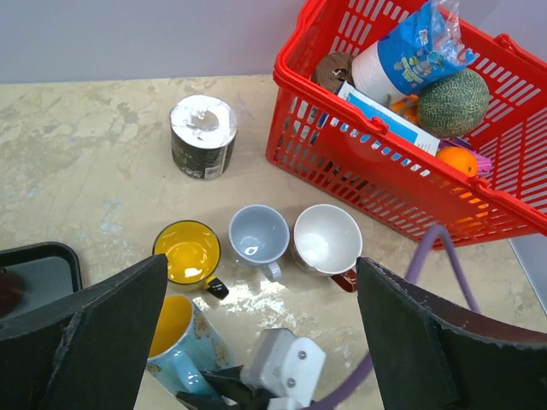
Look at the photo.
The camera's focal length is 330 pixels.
<question>If the photo were a map with north at the top, would the blue mug at (186,348) be south of the yellow mug at (191,245)?</question>
<answer>Yes</answer>
<question>Were the yellow mug at (191,245) moved across to the gripper's other side, would it appear left of the gripper in the image?</question>
<answer>No</answer>
<question>Which direction, as seen by the camera, would carry the blue mug at (186,348) away from the white mug at (327,248) rather than toward it: right or left?</question>
<answer>Left</answer>
<question>To slide the white mug at (327,248) until it touches the yellow mug at (191,245), which way, left or right, must the white mug at (327,248) be pushed as seen in the image?</question>
<answer>Left</answer>
<question>Which way should I slide the picture under the crop box to centre the blue mug at (186,348), left or right?</question>
<answer>Right</answer>
